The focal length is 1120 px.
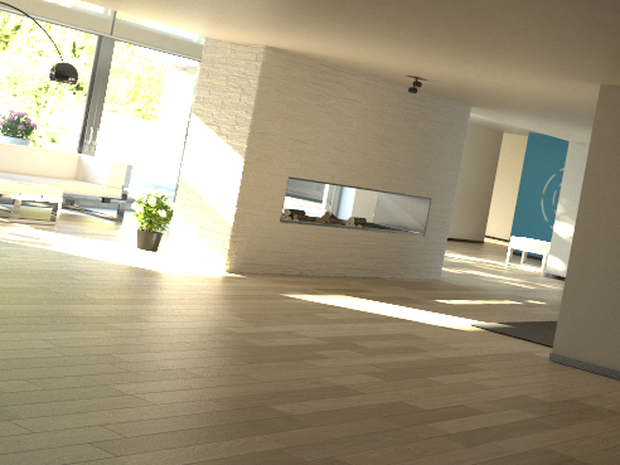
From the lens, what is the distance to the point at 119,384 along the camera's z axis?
481cm

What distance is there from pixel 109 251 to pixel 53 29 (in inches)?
166

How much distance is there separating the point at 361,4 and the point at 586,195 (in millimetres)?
2665

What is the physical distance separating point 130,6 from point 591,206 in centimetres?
362

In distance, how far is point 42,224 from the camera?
10.6 metres

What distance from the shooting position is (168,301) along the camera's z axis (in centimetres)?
734

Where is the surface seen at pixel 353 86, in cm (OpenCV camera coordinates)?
(41, -138, 1050)

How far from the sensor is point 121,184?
40.2 feet

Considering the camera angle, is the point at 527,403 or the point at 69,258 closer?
the point at 527,403

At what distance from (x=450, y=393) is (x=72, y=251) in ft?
13.4

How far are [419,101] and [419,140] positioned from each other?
42 cm

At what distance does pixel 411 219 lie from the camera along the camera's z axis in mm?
12184

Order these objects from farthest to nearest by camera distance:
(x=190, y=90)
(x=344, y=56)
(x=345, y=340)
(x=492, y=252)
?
(x=492, y=252), (x=190, y=90), (x=344, y=56), (x=345, y=340)

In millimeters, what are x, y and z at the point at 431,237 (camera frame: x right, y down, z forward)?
(1317, 49, 12202)

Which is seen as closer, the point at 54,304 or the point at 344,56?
the point at 54,304

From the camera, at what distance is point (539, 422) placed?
5.70 meters

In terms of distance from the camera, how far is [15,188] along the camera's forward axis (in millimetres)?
10255

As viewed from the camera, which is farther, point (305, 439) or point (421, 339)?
point (421, 339)

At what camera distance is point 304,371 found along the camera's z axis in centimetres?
588

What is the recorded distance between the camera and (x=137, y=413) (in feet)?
14.4

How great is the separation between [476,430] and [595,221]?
293cm

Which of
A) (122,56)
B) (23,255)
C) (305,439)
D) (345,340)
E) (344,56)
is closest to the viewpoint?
(305,439)

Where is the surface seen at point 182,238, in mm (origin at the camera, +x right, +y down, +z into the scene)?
(-1123, 53, 9803)
